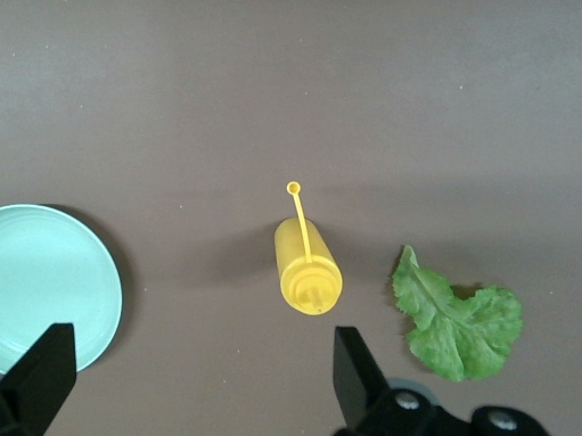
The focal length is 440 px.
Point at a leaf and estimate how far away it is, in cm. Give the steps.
Position in the image: (464, 338)
Edges: (398, 298), (510, 348)
Apparent span = sqrt((510 - 398)^2 + (348 - 298)^2) = 123 px
Real span ≈ 13.0 cm
Depth = focal length * real span / apparent span = 440 * 13.0 / 123 = 46.5 cm
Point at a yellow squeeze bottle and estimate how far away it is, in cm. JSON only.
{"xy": [311, 281], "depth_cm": 32.7}
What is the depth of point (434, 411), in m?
0.10
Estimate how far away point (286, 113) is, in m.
0.46
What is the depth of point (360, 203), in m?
0.47
